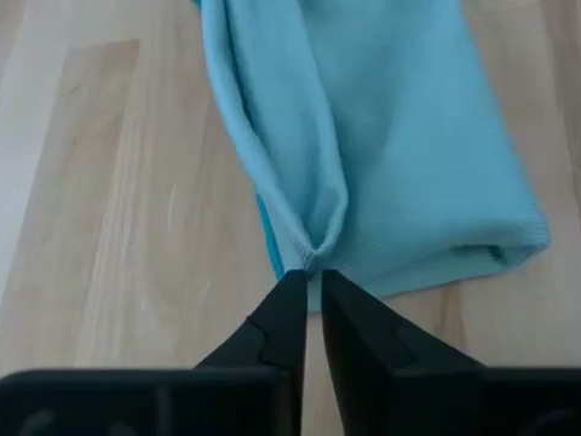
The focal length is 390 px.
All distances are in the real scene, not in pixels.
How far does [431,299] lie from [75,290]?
0.147 meters

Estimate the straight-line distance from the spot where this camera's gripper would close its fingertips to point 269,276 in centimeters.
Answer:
4.3

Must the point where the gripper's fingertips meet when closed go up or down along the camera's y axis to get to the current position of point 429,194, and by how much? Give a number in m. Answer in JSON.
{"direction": "up", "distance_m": 0.028}

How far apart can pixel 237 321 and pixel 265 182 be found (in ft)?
0.189

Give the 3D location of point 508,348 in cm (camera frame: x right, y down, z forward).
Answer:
(6.9, 4.1, 12.5)

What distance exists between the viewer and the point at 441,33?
0.501 ft

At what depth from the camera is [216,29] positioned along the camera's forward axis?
145mm

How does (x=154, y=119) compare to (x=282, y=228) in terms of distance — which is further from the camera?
(x=154, y=119)

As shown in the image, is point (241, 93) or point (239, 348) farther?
point (241, 93)

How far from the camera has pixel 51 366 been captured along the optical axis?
165mm

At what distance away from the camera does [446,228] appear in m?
0.125

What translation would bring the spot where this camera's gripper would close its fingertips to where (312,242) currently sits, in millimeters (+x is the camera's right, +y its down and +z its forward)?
(0, -12, 13)

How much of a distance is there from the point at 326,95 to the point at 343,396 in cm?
11.1

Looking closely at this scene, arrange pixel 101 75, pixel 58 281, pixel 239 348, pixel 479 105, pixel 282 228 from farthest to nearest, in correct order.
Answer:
1. pixel 101 75
2. pixel 58 281
3. pixel 479 105
4. pixel 282 228
5. pixel 239 348

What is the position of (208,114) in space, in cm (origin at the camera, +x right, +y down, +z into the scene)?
(-3.8, -4.8, 18.2)

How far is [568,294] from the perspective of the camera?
4.94 inches

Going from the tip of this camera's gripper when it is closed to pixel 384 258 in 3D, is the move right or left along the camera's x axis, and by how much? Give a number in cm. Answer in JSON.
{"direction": "right", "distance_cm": 2.4}

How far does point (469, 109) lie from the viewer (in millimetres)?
140

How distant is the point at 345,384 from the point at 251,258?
0.080 m

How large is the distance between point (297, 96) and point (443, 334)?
0.096 metres

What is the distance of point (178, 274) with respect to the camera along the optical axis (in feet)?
0.524

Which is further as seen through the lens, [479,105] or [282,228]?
[479,105]

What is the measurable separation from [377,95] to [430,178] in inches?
1.57

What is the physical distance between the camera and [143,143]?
0.186 meters

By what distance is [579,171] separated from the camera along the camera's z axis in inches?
5.36

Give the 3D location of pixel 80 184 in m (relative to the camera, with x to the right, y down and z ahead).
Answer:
(-0.103, -0.016, 0.187)

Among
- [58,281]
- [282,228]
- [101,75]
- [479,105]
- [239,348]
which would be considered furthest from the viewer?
[101,75]
